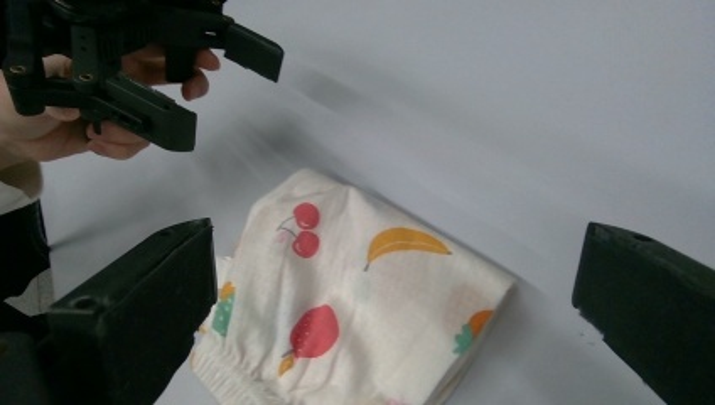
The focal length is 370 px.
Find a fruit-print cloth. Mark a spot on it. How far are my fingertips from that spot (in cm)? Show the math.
Where the fingertips would meet: at (386, 223), depth ≈ 11.2 cm
Fruit-print cloth: at (356, 307), depth ≈ 19.6 cm
Ahead = object depth - fingertip depth = 19.6 - 11.2 = 8.4 cm
Right of the fingertips ≈ -0.9 cm
Down from the fingertips ≈ 5.0 cm
Distance = √(ahead² + right² + down²) = √(8.4² + (-0.9)² + 5.0²) = 9.8 cm
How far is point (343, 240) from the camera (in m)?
0.209
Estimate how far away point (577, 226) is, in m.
0.182
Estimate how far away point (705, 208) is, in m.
0.164
